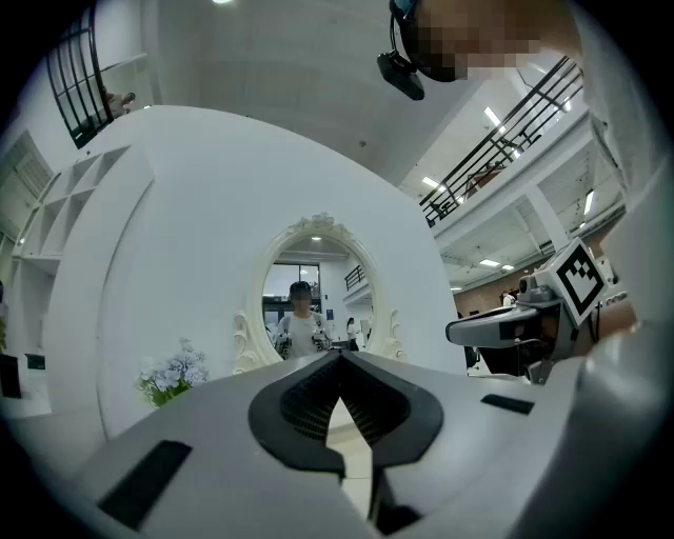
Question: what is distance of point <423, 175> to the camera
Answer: Depth: 150 inches.

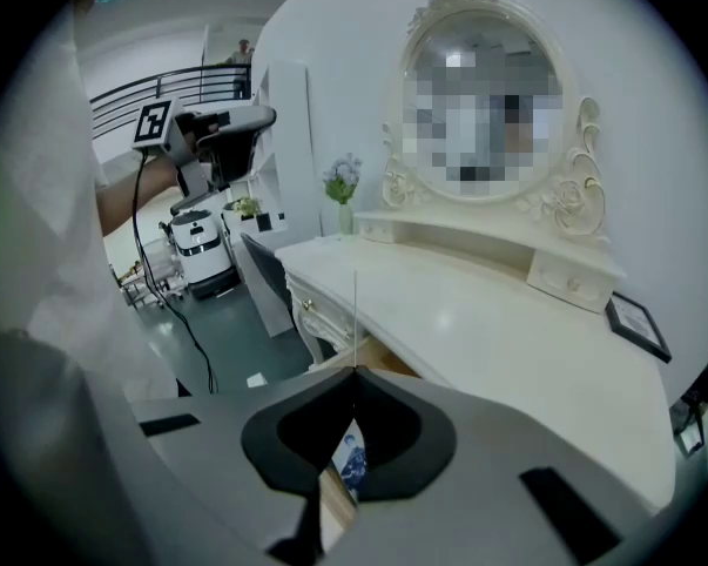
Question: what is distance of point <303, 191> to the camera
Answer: Depth: 43 inches.

